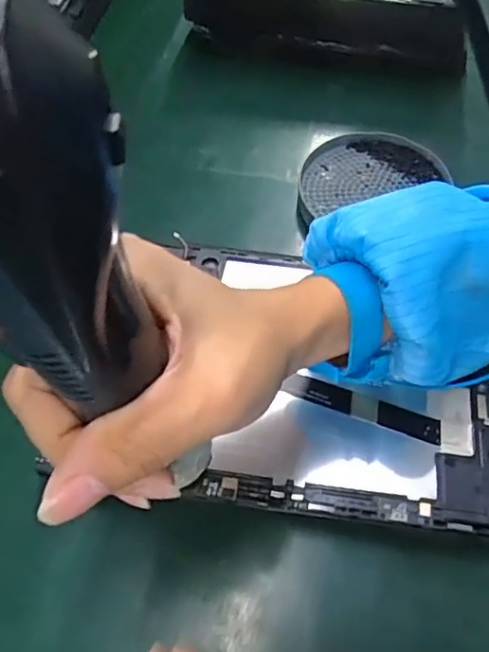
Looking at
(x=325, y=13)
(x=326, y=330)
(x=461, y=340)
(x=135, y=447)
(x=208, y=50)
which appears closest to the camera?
(x=135, y=447)

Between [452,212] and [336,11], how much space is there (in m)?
0.292

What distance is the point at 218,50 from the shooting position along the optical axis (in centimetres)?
49.9

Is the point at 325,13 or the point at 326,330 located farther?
the point at 325,13

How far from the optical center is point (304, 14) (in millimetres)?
450

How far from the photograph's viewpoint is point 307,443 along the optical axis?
1.104ft

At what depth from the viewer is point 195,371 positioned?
0.176 metres

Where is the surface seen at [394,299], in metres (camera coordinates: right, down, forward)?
(0.062, -0.011, 0.225)

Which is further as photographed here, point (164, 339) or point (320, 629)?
point (320, 629)

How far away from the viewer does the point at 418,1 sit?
16.72 inches

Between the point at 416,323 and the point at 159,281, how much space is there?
0.109 meters

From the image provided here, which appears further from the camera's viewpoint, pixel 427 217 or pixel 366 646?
pixel 366 646

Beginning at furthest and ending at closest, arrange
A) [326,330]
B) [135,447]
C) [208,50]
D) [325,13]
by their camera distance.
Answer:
1. [208,50]
2. [325,13]
3. [326,330]
4. [135,447]

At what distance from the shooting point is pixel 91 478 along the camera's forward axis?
16.8 centimetres

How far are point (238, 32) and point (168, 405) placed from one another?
0.425m

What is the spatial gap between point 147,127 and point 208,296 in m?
0.379

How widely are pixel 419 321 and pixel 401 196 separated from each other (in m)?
0.066

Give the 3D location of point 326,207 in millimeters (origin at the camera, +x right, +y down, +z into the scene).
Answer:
(61, -88, 399)

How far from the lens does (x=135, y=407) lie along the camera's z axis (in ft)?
0.554

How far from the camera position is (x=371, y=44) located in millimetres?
462

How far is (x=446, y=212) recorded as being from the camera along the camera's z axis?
0.242 m

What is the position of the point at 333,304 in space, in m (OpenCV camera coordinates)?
(0.037, -0.010, 0.230)

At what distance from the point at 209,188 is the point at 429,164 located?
17.3 centimetres
